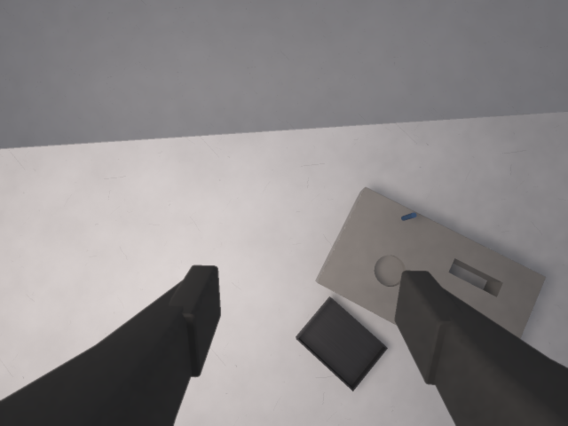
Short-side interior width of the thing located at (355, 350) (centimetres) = 5.4
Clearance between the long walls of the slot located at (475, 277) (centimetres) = 1.6
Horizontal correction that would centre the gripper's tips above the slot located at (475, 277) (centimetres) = 18.2
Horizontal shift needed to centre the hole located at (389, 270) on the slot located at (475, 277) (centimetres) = 8.7
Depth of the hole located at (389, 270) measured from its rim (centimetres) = 0.8
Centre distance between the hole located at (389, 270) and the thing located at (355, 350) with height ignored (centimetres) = 9.1
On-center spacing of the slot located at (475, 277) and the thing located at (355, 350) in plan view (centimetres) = 15.2
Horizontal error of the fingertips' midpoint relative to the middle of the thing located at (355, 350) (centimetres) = 9.3
